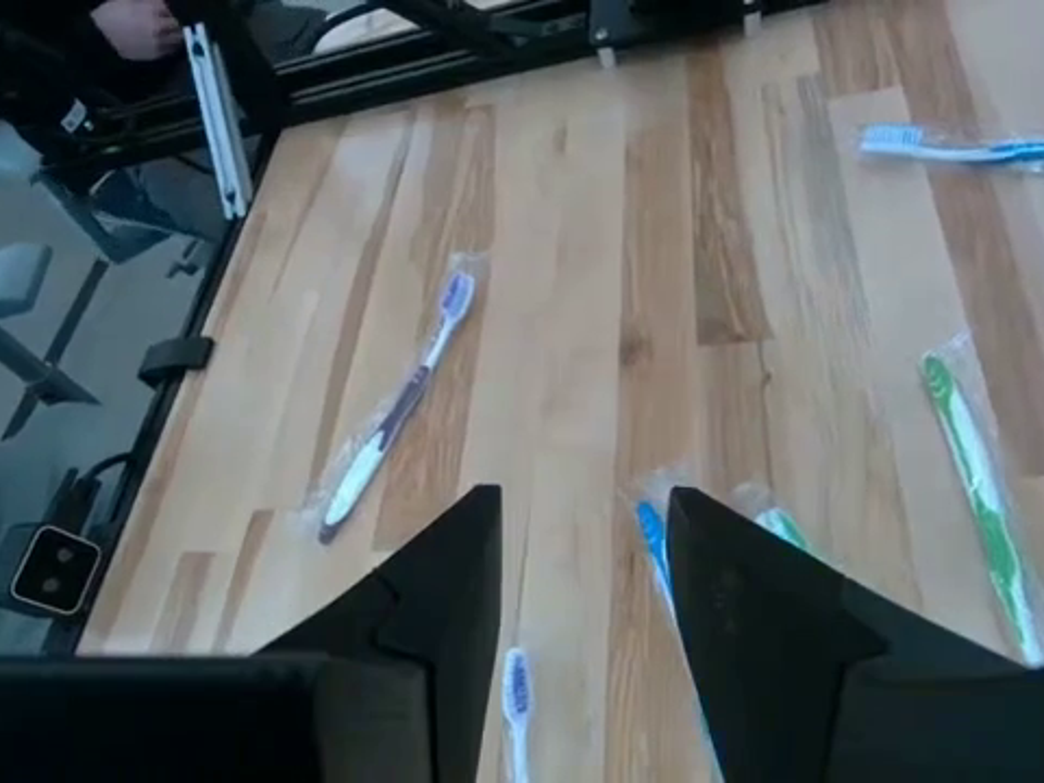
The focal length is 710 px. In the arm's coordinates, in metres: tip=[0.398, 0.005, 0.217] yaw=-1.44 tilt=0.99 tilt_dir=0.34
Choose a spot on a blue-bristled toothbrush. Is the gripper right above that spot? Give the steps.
Blue-bristled toothbrush: at (888, 140)
Where the gripper would land: (710, 739)
Gap right in the image: about 0.154 m
Gap up in the image: about 0.317 m
Image right, in the arm's axes = (cos(yaw), sin(yaw)) = (cos(-1.44), sin(-1.44)) = (0.130, -0.991)
Image up, in the arm's axes = (-sin(yaw), cos(yaw)) = (0.991, 0.130)
Move = gap right * image right + gap up * image up = 0.154 * (0.130, -0.991) + 0.317 * (0.991, 0.130) = (0.334, -0.111) m
Target = tip + move = (0.398, 0.005) + (0.334, -0.111) = (0.732, -0.106) m
Length of the move = sqrt(0.334^2 + (-0.111)^2) = 0.352 m
Lined up (within 0.02 m)? 0.352 >= 0.02, so no
